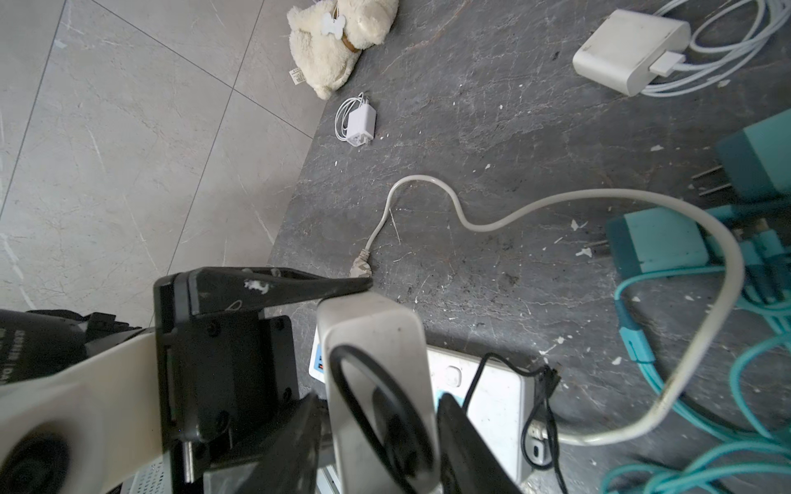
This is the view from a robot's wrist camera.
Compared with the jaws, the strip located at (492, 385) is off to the right.
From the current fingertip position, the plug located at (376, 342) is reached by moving 0.0 centimeters to the right, 2.7 centimeters up and 0.1 centimeters back.
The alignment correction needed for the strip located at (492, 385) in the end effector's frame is 9.8 centimeters to the right and 11.4 centimeters down.
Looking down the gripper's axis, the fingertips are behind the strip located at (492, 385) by 9.5 centimeters.
